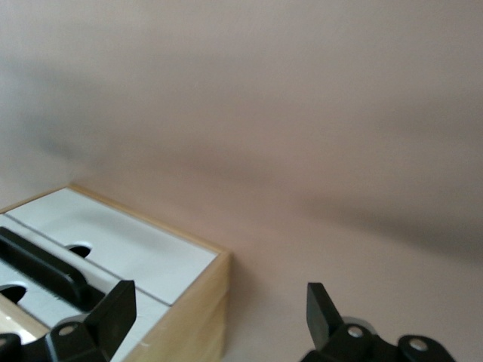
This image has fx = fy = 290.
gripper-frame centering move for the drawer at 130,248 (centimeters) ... 13.9 to the left and 5.5 down
